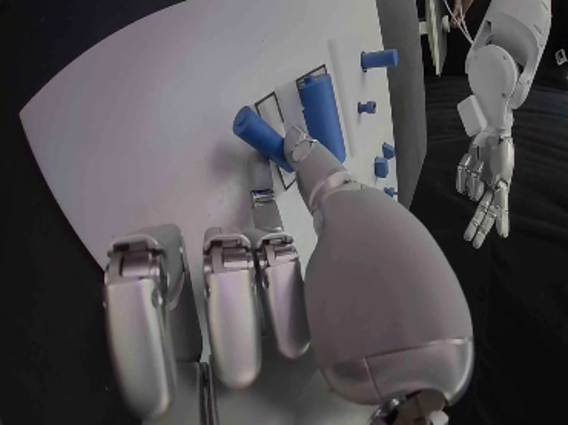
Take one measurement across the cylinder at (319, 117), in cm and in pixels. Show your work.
True span ≈ 2.6 cm
Opposite edges: (305, 120), (339, 113)
Apparent span = √((339 - 305)² + (120 - 113)²) = 35 px
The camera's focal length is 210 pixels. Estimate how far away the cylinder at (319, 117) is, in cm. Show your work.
Distance = focal length · true span / apparent span = 210 · 2.6 / 35 = 15.6 cm
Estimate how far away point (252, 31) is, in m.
0.121
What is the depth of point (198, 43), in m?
0.096
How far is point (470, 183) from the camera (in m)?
0.302
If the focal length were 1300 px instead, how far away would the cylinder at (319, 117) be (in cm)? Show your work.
Distance = focal length · true span / apparent span = 1300 · 2.6 / 35 = 96.6 cm
